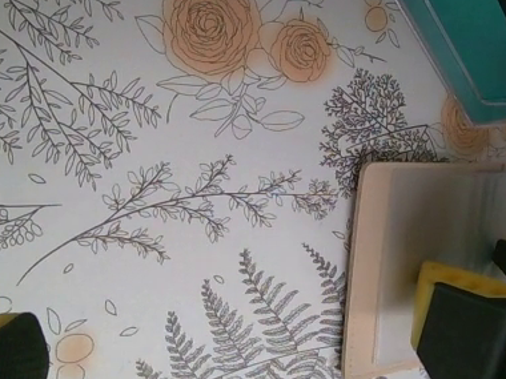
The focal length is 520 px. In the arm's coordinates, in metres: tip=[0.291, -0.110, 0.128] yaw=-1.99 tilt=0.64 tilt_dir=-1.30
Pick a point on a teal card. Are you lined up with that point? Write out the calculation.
Teal card: pixel (494, 25)
Going straight down, the gripper lands at: (138, 224)
Error right in the image ≈ 0.146 m
Error up in the image ≈ 0.077 m
Image right, in the arm's axes = (cos(yaw), sin(yaw)) = (cos(-1.99), sin(-1.99)) = (-0.407, -0.913)
Image up, in the arm's axes = (-sin(yaw), cos(yaw)) = (0.913, -0.407)
Move = error right × image right + error up × image up = 0.146 × (-0.407, -0.913) + 0.077 × (0.913, -0.407) = (0.011, -0.165) m
New position = tip + move = (0.291, -0.110) + (0.011, -0.165) = (0.302, -0.275) m
Length of the move = √(0.011² + (-0.165)²) = 0.165 m
Lined up (within 0.02 m)? 0.165 ≥ 0.02, so no
